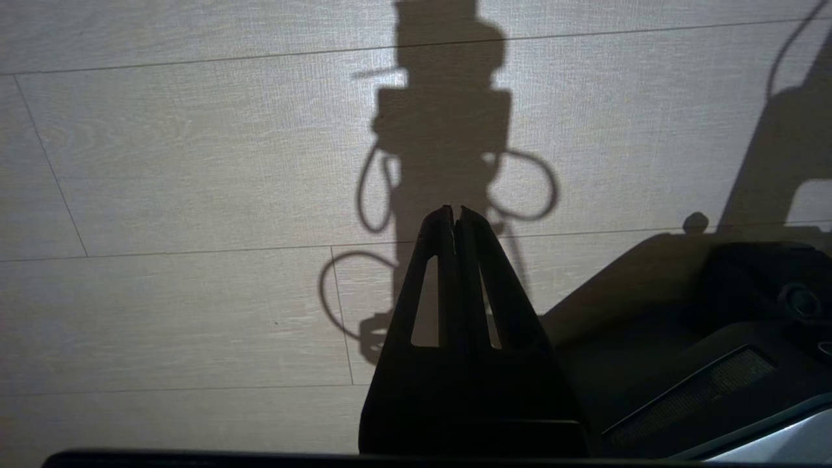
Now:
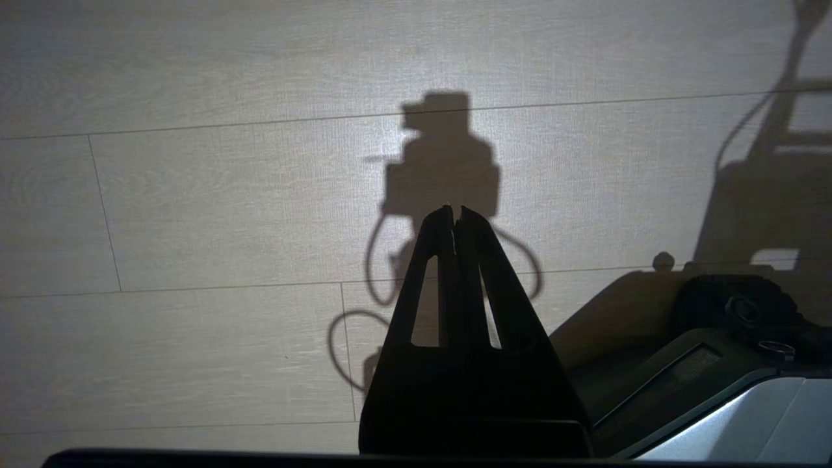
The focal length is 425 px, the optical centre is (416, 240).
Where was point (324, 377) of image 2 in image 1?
[317, 343]
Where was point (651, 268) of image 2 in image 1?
[681, 230]
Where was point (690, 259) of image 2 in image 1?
[721, 217]
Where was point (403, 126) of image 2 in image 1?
[398, 63]
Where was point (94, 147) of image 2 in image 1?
[24, 90]
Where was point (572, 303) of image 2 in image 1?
[588, 268]
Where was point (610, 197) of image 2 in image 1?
[642, 149]
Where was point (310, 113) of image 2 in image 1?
[283, 46]
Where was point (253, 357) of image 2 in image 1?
[240, 323]
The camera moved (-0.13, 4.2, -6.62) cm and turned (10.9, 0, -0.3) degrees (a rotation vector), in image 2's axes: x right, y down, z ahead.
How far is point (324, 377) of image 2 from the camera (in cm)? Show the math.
Same point in image 1: (317, 343)
Lens distortion: small
Corrected for the turn = (317, 343) rotated by (-10.9, 0, 0.3) degrees = (309, 433)
Shift in y = 433 - 377 = 56 px
Pixels from centre = 433 - 240 = 193 px
Depth = (focal length · move down - pixels from centre · move ahead) / shift = (425 · 4.2 - 193 · (-6.62)) / 56 = (1785 - (-1277.66)) / 56 = 3062.66 / 56 = 54.7 cm
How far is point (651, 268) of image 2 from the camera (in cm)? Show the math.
Same point in image 1: (681, 230)
Lens distortion: small
Corrected for the turn = (681, 230) rotated by (-10.9, 0, 0.3) degrees = (685, 313)
Shift in y = 313 - 268 = 45 px
Pixels from centre = 313 - 240 = 73 px
Depth = (focal length · move down - pixels from centre · move ahead) / shift = (425 · 4.2 - 73 · (-6.62)) / 45 = (1785 - (-483.26)) / 45 = 2268.26 / 45 = 50.4 cm
